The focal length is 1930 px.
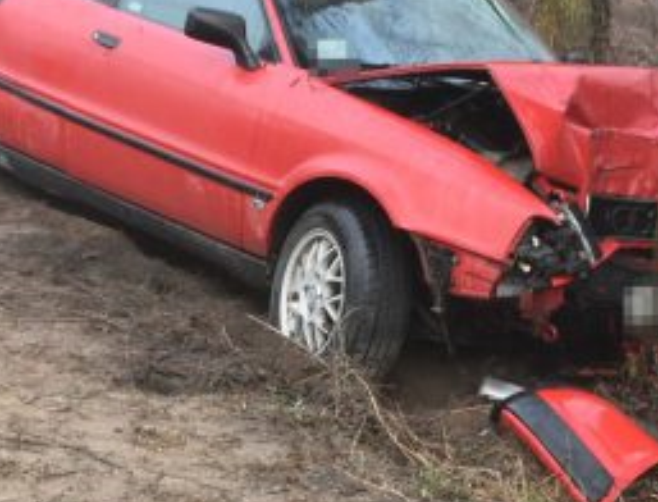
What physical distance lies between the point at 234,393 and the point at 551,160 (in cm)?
141

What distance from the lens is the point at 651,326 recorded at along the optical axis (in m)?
6.83

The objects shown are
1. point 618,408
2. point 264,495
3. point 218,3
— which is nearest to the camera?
point 264,495

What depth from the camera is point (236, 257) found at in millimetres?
7289

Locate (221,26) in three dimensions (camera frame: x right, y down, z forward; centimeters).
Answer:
(-40, -83, 717)

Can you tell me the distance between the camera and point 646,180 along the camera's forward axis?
6880 mm

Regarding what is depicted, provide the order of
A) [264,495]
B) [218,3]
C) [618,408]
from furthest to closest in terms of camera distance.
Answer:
[218,3] > [618,408] > [264,495]

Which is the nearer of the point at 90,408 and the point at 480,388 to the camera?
the point at 90,408

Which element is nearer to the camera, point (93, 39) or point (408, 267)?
point (408, 267)

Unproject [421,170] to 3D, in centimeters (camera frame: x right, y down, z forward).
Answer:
(31, -27, 658)

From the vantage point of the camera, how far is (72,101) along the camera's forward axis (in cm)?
799

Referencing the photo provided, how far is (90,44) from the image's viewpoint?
312 inches

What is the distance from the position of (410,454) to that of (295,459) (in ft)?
1.56

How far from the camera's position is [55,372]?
6.13 meters

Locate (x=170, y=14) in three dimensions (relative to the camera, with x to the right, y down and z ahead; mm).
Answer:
(-644, -961, 7796)

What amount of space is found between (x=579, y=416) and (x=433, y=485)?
0.66 metres

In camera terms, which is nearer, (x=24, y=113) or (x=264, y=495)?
(x=264, y=495)

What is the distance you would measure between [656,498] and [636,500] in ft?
0.21

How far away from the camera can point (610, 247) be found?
22.2 feet

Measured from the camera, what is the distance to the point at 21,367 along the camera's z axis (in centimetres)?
614

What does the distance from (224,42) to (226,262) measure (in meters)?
0.84

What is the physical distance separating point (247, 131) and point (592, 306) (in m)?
1.47

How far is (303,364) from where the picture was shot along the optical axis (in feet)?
21.4
